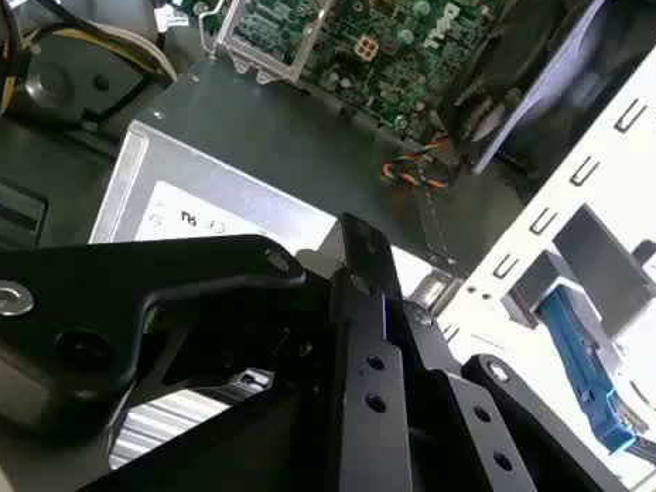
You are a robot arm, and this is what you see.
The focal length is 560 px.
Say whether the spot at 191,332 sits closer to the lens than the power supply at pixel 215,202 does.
yes
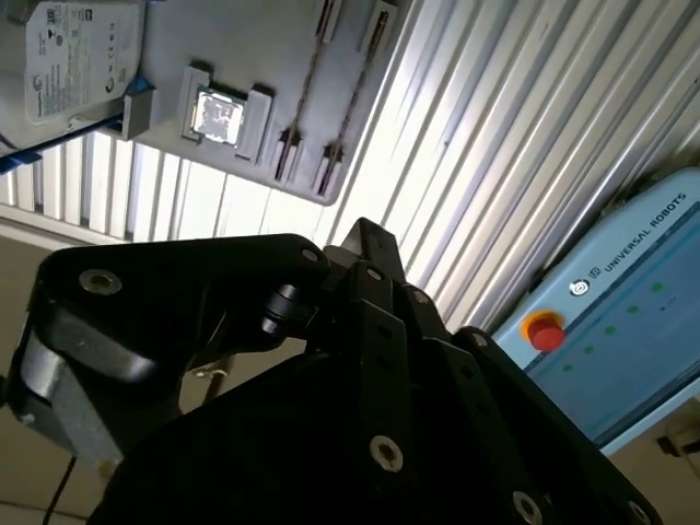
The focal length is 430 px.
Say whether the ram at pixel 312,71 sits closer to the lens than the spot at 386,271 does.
no
